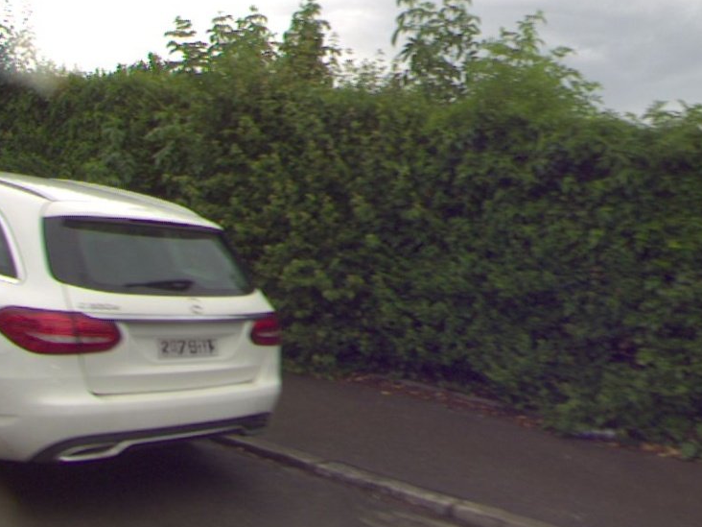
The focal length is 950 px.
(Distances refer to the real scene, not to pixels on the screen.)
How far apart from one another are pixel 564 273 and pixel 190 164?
12.7 ft

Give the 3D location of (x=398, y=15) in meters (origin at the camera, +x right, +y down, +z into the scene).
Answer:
(0.44, -2.16, 8.58)

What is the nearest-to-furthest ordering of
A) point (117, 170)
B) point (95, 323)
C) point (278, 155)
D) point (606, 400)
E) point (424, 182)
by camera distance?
point (95, 323) < point (606, 400) < point (424, 182) < point (278, 155) < point (117, 170)

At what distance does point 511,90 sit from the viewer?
7672 mm

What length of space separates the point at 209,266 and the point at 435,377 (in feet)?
9.92

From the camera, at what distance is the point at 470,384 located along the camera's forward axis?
772 cm

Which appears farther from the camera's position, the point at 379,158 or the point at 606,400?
the point at 379,158

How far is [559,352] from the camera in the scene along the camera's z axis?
280 inches

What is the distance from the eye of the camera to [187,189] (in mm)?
9190

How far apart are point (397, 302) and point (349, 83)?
228cm

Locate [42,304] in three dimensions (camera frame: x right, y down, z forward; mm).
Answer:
(-1306, 167, 4365)

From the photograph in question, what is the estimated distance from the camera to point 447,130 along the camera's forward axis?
7.59 m

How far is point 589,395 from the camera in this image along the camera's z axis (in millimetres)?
6812

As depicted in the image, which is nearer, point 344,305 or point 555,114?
point 555,114

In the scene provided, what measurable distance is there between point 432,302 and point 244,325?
2.88m

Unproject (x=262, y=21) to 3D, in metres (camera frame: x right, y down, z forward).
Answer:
(-0.96, -2.61, 10.79)

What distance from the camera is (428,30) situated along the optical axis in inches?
340

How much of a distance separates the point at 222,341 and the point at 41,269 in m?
0.92

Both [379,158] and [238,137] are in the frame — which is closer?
[379,158]

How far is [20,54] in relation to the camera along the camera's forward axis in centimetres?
1092

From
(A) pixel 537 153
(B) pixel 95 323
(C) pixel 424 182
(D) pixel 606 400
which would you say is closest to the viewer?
(B) pixel 95 323

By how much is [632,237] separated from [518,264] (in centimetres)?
96

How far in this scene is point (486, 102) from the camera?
759 cm
